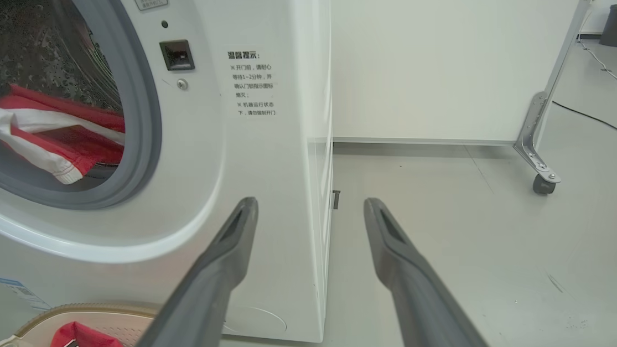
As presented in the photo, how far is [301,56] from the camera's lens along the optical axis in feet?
0.616

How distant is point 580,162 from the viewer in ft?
2.733

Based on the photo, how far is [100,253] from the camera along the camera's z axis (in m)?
0.329

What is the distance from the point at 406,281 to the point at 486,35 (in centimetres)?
82.7

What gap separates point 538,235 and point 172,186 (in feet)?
2.470

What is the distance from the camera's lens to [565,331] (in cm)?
42.2

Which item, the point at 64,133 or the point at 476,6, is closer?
the point at 64,133

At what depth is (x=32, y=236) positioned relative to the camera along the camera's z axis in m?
0.329

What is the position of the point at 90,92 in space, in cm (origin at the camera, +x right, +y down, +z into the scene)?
(-47.5, -17.7, 58.0)

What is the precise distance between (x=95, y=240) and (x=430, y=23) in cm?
81.5

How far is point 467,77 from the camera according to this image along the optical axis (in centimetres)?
74.8

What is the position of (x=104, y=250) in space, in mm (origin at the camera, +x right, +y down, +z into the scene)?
(-267, 100, 330)

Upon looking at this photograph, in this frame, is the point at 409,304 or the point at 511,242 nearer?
the point at 409,304

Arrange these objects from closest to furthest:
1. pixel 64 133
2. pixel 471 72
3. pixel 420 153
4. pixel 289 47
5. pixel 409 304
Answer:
1. pixel 409 304
2. pixel 289 47
3. pixel 64 133
4. pixel 471 72
5. pixel 420 153

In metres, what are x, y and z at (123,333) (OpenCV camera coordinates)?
(-0.279, 0.239, 0.366)

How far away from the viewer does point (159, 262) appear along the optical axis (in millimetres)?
315

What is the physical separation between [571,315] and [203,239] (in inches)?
24.67

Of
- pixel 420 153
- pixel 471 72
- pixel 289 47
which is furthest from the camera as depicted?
pixel 420 153

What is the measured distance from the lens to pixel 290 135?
0.212 metres

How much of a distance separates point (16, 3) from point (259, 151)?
1.875 feet

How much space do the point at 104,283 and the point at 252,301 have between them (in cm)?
21.6

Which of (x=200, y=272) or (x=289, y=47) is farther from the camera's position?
(x=289, y=47)

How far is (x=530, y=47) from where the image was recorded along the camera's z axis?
27.31 inches
